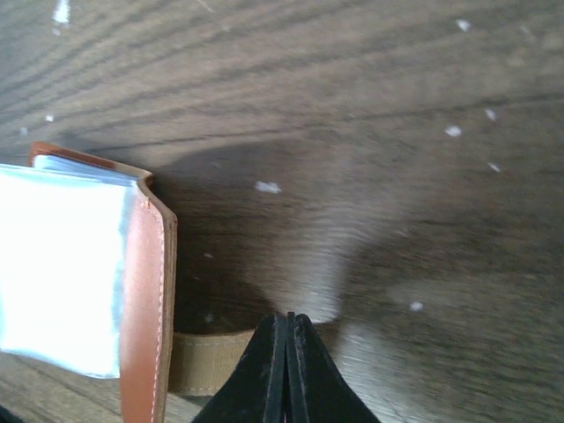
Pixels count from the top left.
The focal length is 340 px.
Pixel (100, 72) is at a depth of 6.8 inches.
The distance between the lens and pixel (457, 172) is 3.6 inches.
Of pixel (548, 43) and pixel (263, 20), the more distant from the viewpoint is pixel (263, 20).
From where the picture was taken, pixel (381, 362) is about 4.1 inches away.
Relative to the camera, pixel (332, 113) sits at a depth of 4.3 inches.
